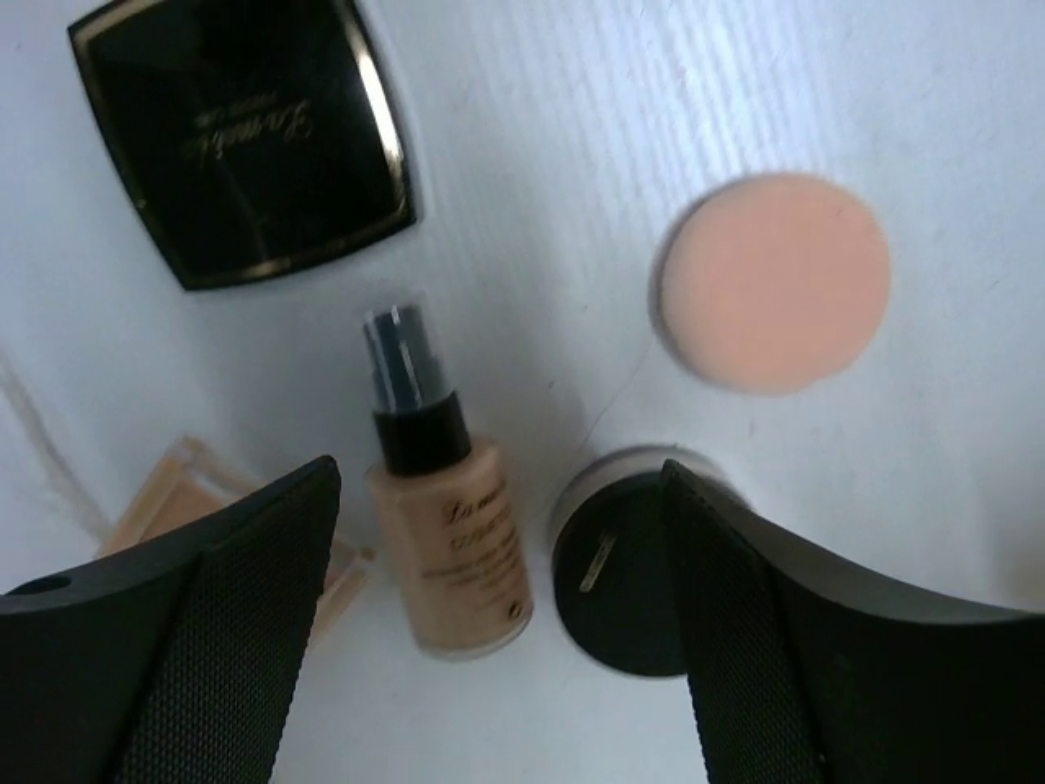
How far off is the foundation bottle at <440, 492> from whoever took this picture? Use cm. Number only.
16

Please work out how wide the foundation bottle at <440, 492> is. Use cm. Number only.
3

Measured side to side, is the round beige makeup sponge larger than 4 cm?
Yes

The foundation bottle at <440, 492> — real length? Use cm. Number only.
9

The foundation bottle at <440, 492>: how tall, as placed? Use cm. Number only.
4

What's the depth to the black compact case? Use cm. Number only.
14

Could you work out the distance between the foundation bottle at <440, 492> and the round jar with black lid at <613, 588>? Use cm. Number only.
6

